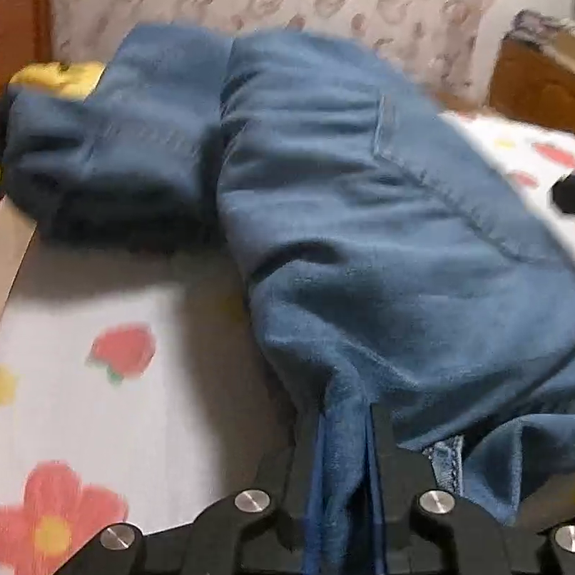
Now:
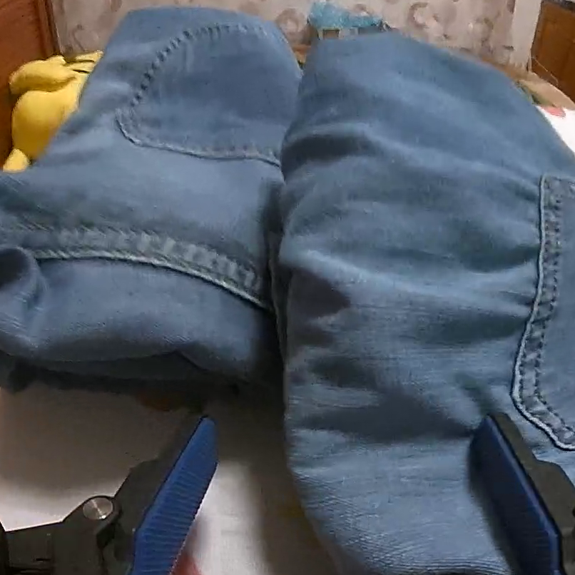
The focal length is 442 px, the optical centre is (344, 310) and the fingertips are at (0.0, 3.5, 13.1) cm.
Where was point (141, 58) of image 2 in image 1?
[144, 58]
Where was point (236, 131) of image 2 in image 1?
[205, 106]
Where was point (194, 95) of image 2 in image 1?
[179, 83]
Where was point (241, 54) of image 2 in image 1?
[213, 60]
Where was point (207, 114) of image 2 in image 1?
[186, 93]
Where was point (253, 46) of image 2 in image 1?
[220, 54]
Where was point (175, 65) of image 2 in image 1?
[168, 65]
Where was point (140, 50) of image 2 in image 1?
[144, 52]
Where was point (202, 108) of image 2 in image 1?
[184, 90]
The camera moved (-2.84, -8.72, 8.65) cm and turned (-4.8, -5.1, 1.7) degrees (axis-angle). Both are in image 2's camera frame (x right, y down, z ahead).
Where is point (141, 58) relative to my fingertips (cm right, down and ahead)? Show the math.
Match in image 1: (144, 58)
Lens distortion: too large to triangulate
Depth ≈ 21.8 cm
Right of the camera ≈ -12.5 cm
Down from the camera ≈ -15.5 cm
From the fingertips = (right, down, depth) - fingertips = (-12.5, -15.5, 21.8) - (0.0, 3.5, 13.1) = (-12.5, -19.0, 8.7) cm
Between the fingers? no
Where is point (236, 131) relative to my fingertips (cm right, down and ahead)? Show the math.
Match in image 1: (205, 106)
Lens distortion: too large to triangulate
Depth ≈ 18.9 cm
Right of the camera ≈ -5.0 cm
Down from the camera ≈ -8.3 cm
From the fingertips = (right, down, depth) - fingertips = (-5.0, -8.3, 18.9) - (0.0, 3.5, 13.1) = (-5.0, -11.8, 5.8) cm
Between the fingers? no
